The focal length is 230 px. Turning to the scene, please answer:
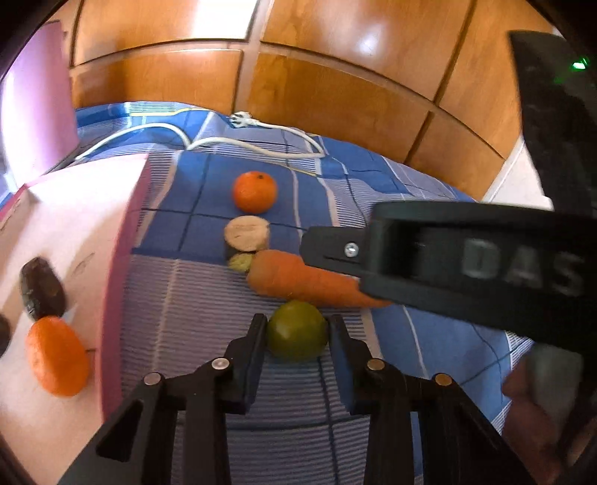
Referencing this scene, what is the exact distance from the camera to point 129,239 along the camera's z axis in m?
0.125

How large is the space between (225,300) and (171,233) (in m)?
0.072

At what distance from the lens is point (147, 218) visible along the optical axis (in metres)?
0.158

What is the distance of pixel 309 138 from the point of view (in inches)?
12.89

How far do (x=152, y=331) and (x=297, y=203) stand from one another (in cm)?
17.1

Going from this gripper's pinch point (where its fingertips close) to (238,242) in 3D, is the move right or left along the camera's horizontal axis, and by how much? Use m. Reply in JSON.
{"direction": "left", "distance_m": 0.037}

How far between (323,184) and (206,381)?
0.242 meters

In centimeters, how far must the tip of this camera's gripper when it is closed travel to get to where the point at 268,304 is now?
2.2

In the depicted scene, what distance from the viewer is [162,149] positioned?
19.9 centimetres

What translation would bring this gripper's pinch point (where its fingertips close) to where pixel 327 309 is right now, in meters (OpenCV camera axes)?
(0.021, -0.002, 0.020)

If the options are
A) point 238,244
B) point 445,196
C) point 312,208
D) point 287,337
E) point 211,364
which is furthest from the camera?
point 445,196

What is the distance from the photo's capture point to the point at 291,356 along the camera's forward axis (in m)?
0.109

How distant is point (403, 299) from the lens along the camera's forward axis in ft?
0.113

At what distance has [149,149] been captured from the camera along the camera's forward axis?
196 millimetres

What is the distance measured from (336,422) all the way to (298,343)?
0.051m

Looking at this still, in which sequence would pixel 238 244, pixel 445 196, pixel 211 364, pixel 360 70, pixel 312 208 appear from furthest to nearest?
pixel 445 196
pixel 360 70
pixel 312 208
pixel 238 244
pixel 211 364

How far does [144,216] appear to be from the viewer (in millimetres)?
159

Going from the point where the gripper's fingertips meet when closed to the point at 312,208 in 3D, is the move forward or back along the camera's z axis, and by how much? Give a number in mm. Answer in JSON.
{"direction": "forward", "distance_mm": 95}

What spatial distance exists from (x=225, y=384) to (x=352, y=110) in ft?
1.498

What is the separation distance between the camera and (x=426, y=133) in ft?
1.302

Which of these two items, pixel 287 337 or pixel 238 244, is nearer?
pixel 287 337

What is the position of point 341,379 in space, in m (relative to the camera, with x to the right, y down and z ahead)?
(0.017, 0.045, 0.078)

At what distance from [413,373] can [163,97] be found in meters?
0.508

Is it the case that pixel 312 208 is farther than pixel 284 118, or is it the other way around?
pixel 284 118

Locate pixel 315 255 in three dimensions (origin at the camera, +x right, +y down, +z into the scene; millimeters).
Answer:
(8, -2, 99)

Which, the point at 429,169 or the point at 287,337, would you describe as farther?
the point at 429,169

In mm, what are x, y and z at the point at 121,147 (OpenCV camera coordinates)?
(-216, -140, 195)
